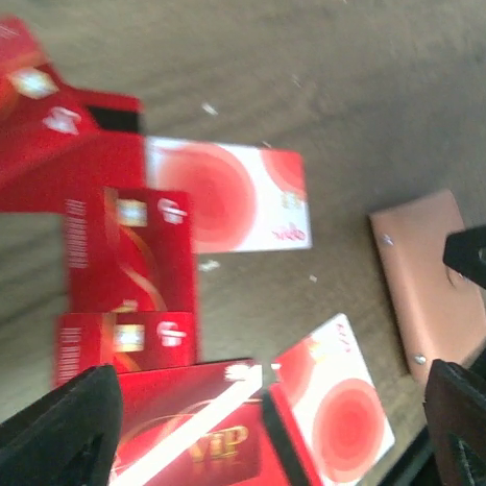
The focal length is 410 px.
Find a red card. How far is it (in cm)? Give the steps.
Location: (131, 340)
Edges: (55, 349), (195, 347)
Apparent size = √((195 − 55)² + (349 − 347)²) = 140 px
Actual size ≈ 5.6 cm
Distance = focal length × actual size ÷ apparent size = 410 × 5.6 ÷ 140 = 16.4 cm
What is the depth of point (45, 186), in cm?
15.9
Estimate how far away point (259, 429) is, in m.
0.194
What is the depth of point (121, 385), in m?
0.164
